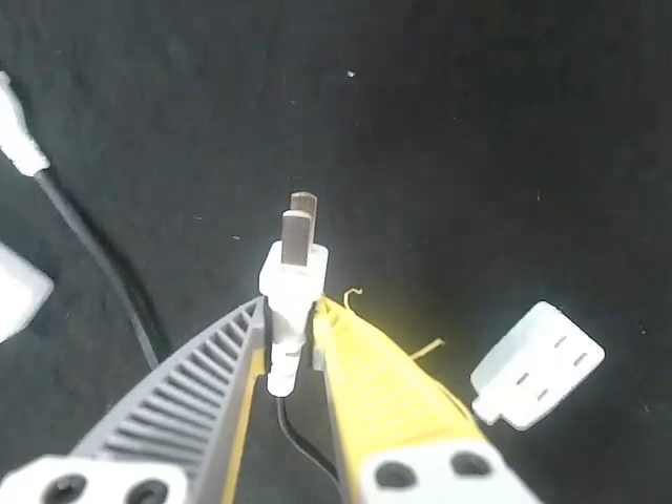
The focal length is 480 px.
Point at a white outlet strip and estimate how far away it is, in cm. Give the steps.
Pixel: (538, 365)
Edges: (482, 419), (576, 325)
Apparent span = √((576 − 482)² + (419 − 325)²) = 133 px
Physical span ≈ 5.6 cm
Distance = focal length × physical span / apparent span = 480 × 5.6 / 133 = 20.2 cm
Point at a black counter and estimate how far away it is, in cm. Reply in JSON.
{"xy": [504, 126], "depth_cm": 19.9}
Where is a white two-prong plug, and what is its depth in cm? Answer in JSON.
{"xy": [291, 275], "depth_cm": 12.3}
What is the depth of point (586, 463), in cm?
21.8
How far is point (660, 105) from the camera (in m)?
0.20
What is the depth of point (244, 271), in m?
0.21
